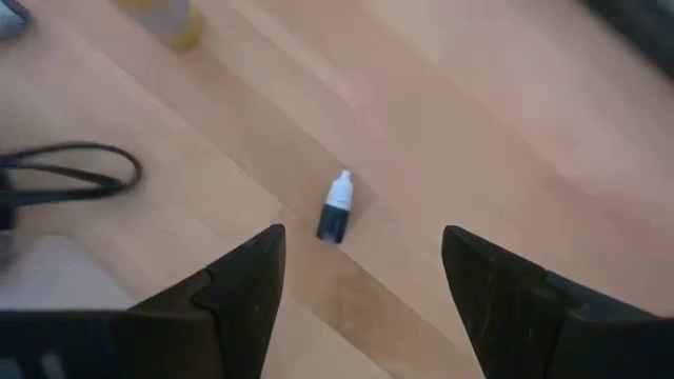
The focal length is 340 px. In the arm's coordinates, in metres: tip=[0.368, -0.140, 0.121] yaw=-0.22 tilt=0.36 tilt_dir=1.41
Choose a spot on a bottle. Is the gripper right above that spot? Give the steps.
Bottle: at (333, 221)
Where the gripper would land: (356, 217)
Error right in the image ~ -0.016 m
Error up in the image ~ -0.003 m
Image right, in the arm's axes = (cos(yaw), sin(yaw)) = (cos(-0.22), sin(-0.22)) = (0.976, -0.218)
Image up, in the arm's axes = (-sin(yaw), cos(yaw)) = (0.218, 0.976)
Move = error right * image right + error up * image up = -0.016 * (0.976, -0.218) + (-0.003) * (0.218, 0.976) = (-0.016, 0.001) m
New position = tip + move = (0.368, -0.140) + (-0.016, 0.001) = (0.352, -0.139) m
Length of the move = sqrt((-0.016)**2 + 0.001**2) = 0.016 m
Lined up (within 0.02 m)? 0.016 < 0.02, so yes
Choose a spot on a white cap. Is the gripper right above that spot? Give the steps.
White cap: at (340, 194)
Where the gripper would land: (356, 217)
Error right in the image ~ -0.011 m
Error up in the image ~ 0.015 m
Image right, in the arm's axes = (cos(yaw), sin(yaw)) = (cos(-0.22), sin(-0.22)) = (0.976, -0.218)
Image up, in the arm's axes = (-sin(yaw), cos(yaw)) = (0.218, 0.976)
Move = error right * image right + error up * image up = -0.011 * (0.976, -0.218) + 0.015 * (0.218, 0.976) = (-0.007, 0.017) m
New position = tip + move = (0.368, -0.140) + (-0.007, 0.017) = (0.361, -0.123) m
Length of the move = sqrt((-0.007)**2 + 0.017**2) = 0.018 m
Lined up (within 0.02 m)? 0.018 < 0.02, so yes
